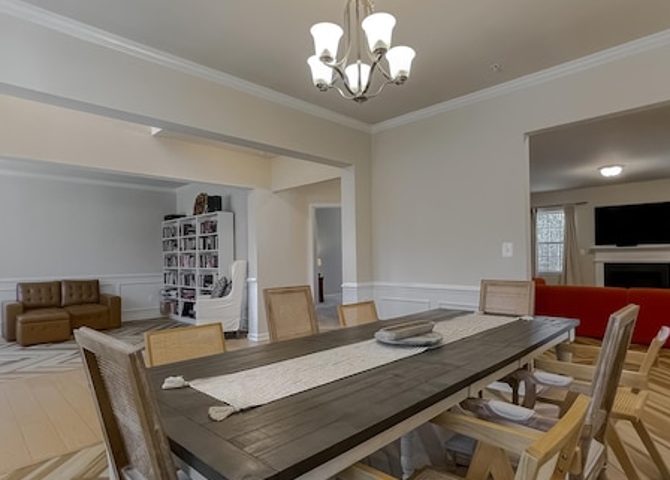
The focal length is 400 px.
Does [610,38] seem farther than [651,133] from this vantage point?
No

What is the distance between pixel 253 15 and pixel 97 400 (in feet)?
7.46

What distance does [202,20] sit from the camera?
253 centimetres

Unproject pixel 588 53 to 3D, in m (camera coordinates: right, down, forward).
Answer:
(1.84, -1.34, 2.97)

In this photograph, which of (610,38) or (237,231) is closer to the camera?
(610,38)

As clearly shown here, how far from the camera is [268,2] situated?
7.76ft

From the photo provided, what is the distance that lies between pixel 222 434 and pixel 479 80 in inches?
132

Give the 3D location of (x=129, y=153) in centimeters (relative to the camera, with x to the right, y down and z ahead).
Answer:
(-241, -100, 479)

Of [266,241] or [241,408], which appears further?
[266,241]

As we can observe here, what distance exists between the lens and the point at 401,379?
1387 millimetres

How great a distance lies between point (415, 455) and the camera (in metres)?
1.93

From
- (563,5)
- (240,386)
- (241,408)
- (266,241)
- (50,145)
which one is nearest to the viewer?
(241,408)

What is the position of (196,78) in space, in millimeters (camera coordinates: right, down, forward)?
(-1038, -1199, 3103)

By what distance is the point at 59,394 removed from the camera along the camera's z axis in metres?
3.43

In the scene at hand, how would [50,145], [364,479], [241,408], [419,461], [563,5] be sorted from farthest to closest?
[50,145], [563,5], [419,461], [241,408], [364,479]

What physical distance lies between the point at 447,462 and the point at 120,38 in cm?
322

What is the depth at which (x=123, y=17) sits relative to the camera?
8.17ft

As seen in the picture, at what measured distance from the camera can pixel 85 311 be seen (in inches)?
236

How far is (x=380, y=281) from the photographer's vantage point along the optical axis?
4.36 meters

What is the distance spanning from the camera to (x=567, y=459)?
0.89 meters

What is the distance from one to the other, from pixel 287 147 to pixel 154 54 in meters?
1.25

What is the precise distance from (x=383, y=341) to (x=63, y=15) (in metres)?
2.64

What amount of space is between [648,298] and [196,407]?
551 cm
